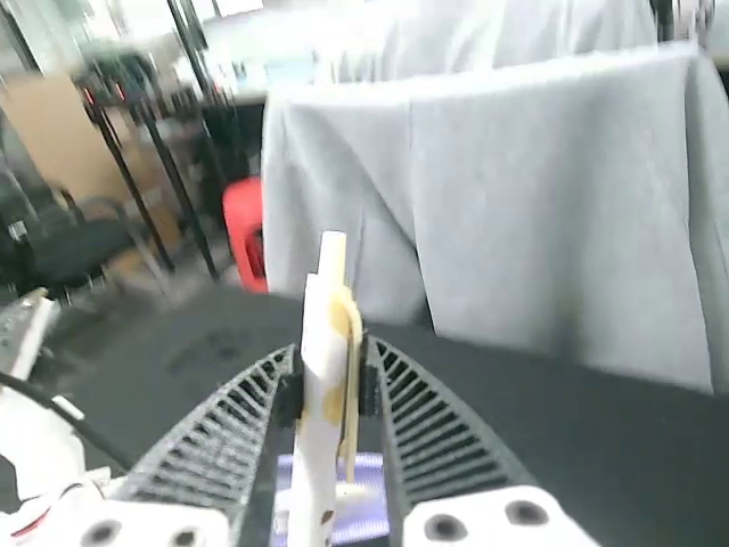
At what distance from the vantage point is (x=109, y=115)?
89.80 inches

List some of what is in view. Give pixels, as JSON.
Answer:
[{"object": "pen", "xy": [327, 298]}]

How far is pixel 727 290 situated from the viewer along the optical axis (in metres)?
0.523

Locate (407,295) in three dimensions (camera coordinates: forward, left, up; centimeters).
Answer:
(65.1, -6.2, -3.5)

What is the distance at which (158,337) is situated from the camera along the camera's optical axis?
654 mm

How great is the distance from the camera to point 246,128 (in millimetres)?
2294

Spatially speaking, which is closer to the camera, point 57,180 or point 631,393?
point 631,393

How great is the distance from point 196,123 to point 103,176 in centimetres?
52.3

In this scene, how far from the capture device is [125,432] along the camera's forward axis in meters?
0.529

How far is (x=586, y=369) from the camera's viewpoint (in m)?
0.441

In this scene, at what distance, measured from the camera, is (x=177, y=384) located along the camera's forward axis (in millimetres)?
570

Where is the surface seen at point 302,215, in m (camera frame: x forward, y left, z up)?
(0.677, 0.073, 0.069)

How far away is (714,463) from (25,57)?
3.181m

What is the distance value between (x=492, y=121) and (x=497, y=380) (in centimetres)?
25.3

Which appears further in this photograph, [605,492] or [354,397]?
[605,492]

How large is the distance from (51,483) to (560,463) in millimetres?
456

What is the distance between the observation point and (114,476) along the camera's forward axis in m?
0.481
